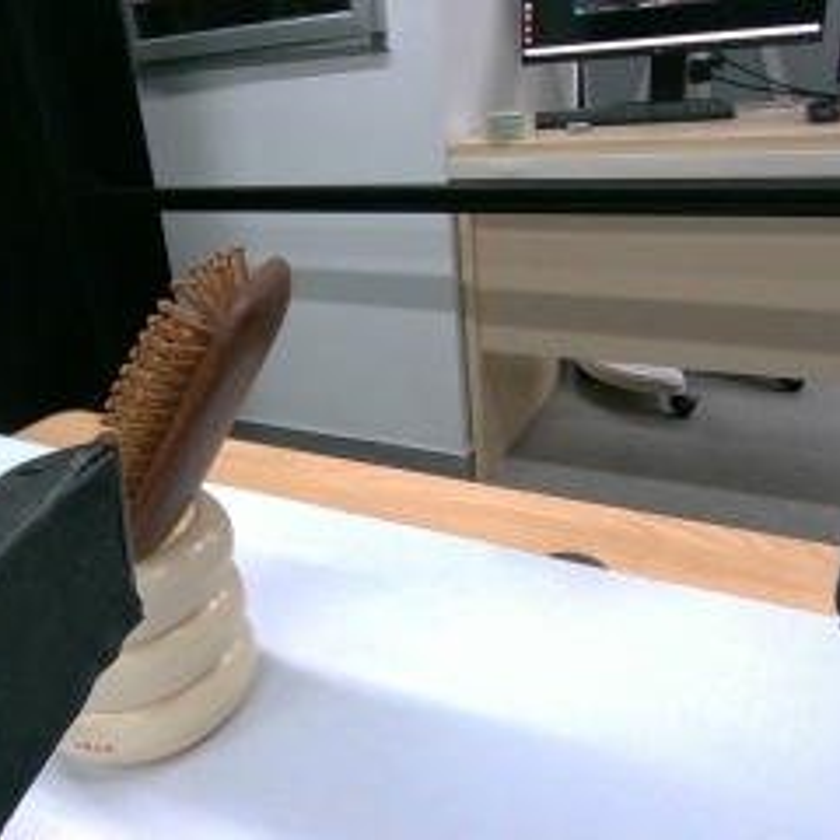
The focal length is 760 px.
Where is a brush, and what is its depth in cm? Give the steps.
Location: (187, 376)
Edges: (122, 365), (232, 420)
Apparent span = sqrt((232 - 122)**2 + (420 - 365)**2) = 123 px
Actual span ~ 4.7 cm
Distance from the camera = focal length * actual span / apparent span = 760 * 4.7 / 123 = 29.0 cm
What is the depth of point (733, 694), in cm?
34.3
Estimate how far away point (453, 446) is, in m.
1.695
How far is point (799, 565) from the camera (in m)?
0.451
